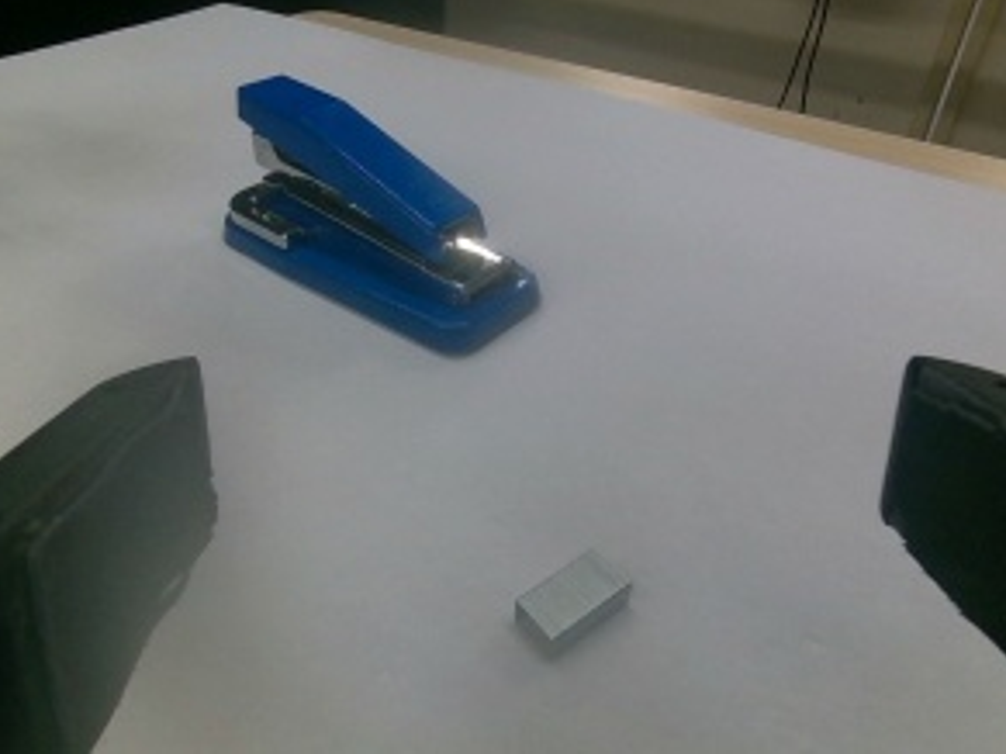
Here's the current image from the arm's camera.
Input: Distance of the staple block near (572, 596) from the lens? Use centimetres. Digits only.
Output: 16.7
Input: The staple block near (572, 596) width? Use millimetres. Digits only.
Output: 14
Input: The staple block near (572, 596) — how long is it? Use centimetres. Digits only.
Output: 2.4
